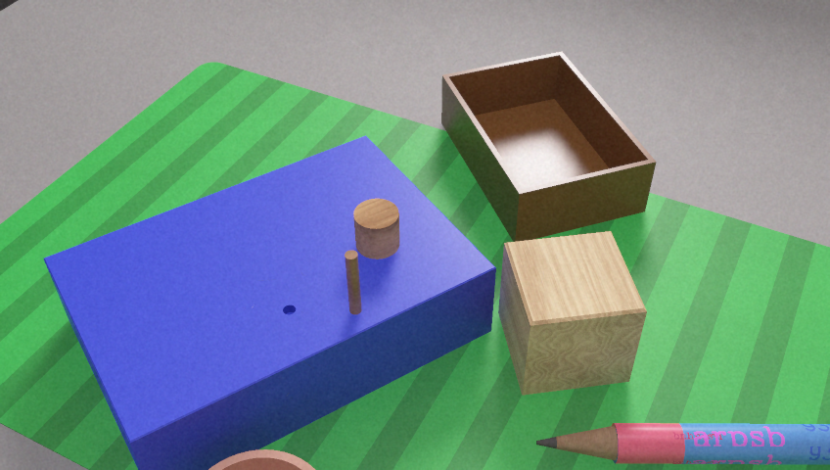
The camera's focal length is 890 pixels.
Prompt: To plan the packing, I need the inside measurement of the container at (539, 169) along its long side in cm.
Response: 10

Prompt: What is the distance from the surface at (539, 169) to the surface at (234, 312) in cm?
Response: 19

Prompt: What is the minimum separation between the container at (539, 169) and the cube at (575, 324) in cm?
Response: 4

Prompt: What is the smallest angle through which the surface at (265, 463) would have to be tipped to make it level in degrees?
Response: 90

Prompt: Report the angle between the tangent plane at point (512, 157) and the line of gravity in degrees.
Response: 90

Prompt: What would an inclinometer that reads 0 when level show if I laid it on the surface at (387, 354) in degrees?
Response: 90

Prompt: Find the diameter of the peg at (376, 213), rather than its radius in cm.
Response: 2

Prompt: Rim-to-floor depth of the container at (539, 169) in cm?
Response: 3

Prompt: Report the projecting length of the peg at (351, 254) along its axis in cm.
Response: 3

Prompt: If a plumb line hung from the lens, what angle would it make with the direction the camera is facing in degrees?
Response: 47

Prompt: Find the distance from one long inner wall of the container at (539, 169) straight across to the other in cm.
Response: 6

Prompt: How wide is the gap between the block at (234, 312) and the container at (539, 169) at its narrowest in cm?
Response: 4

